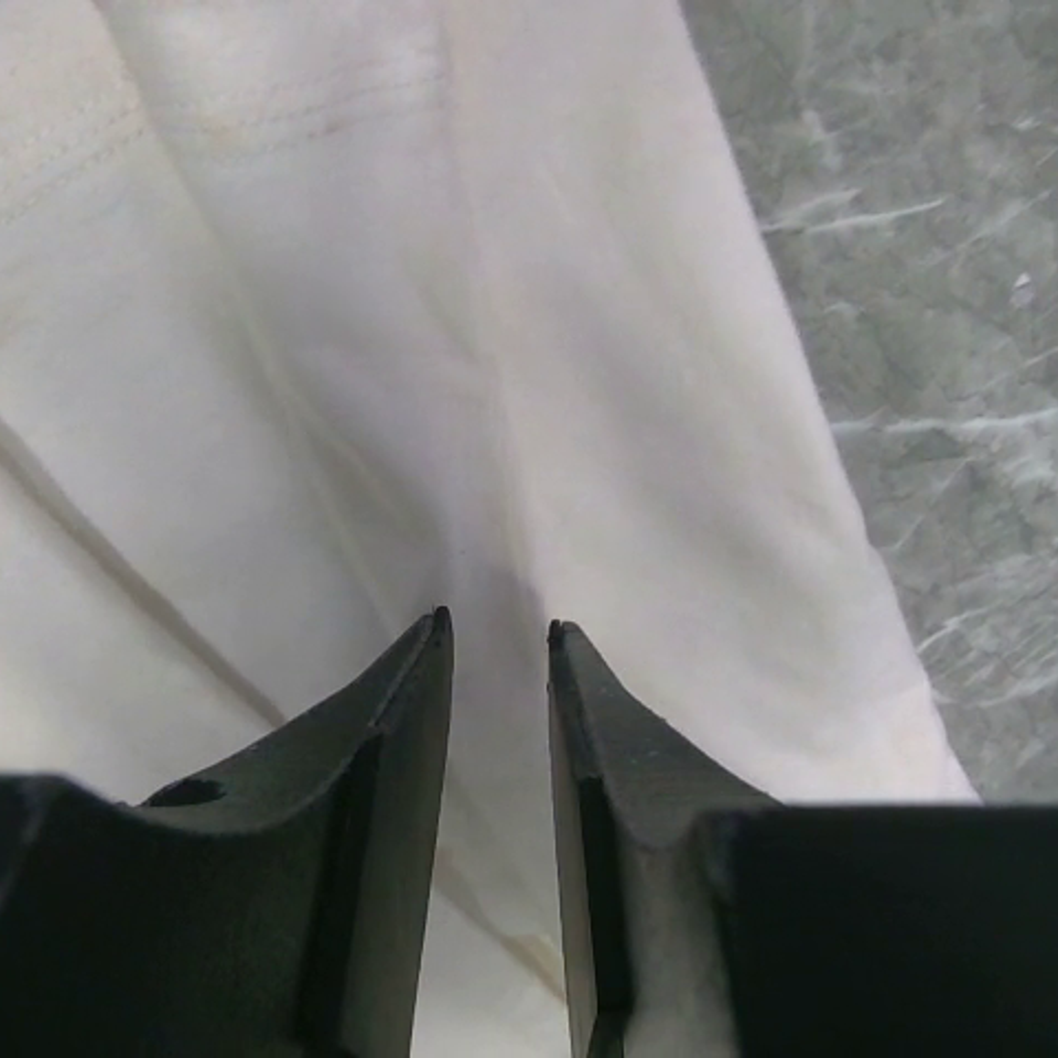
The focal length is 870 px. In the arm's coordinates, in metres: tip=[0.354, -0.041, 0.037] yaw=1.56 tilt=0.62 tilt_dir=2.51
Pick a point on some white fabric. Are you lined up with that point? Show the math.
White fabric: pixel (267, 329)
Spot straight below the gripper: (455, 579)
Offset right in the image ≈ -0.031 m
Offset up in the image ≈ 0.051 m
Image right, in the arm's axes = (cos(yaw), sin(yaw)) = (cos(1.56), sin(1.56)) = (0.011, 1.000)
Image up, in the arm's axes = (-sin(yaw), cos(yaw)) = (-1.000, 0.011)
Move = offset right * image right + offset up * image up = -0.031 * (0.011, 1.000) + 0.051 * (-1.000, 0.011) = (-0.051, -0.030) m
Target = tip + move = (0.354, -0.041) + (-0.051, -0.030) = (0.303, -0.071) m
Distance to move = sqrt((-0.051)^2 + (-0.030)^2) = 0.059 m
Lined up (within 0.02 m)? 0.059 >= 0.02, so no
